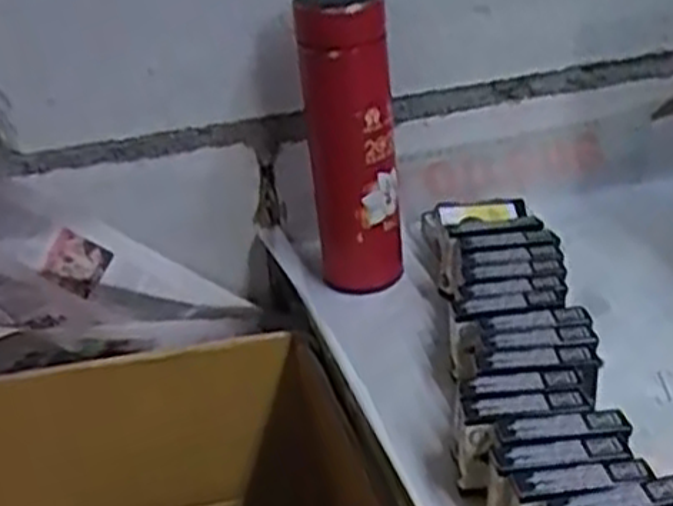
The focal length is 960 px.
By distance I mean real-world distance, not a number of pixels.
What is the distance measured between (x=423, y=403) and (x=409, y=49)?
32.3 centimetres

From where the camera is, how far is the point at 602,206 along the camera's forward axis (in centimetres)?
88.6

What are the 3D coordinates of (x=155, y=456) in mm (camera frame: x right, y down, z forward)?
(-143, 161, 763)

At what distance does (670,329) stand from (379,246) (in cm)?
23.1

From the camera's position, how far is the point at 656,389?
0.636m

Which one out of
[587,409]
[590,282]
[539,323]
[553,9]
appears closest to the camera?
[587,409]

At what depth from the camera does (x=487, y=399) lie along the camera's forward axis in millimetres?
542

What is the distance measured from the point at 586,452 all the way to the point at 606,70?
0.480 meters

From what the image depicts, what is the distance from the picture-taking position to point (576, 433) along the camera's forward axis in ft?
1.686

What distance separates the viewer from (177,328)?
0.767m

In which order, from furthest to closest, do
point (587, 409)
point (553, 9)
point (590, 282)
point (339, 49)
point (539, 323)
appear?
point (553, 9), point (590, 282), point (339, 49), point (539, 323), point (587, 409)

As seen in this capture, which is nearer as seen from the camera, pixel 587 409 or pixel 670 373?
pixel 587 409

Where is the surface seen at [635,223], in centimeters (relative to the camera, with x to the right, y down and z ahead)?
(26.3, -2.6, 83.9)

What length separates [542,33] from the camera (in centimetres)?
85.2

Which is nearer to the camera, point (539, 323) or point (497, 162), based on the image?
point (539, 323)

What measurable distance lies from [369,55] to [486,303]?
0.205m

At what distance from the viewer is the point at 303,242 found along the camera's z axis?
0.816 meters

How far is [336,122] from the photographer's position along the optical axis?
0.737 meters

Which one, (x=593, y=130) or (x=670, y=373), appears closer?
(x=670, y=373)

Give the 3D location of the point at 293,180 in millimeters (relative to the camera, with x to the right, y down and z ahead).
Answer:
(-36, -60, 808)

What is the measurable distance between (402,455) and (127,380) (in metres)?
0.230

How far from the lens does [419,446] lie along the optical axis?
0.596m

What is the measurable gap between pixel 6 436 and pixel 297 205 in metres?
0.291
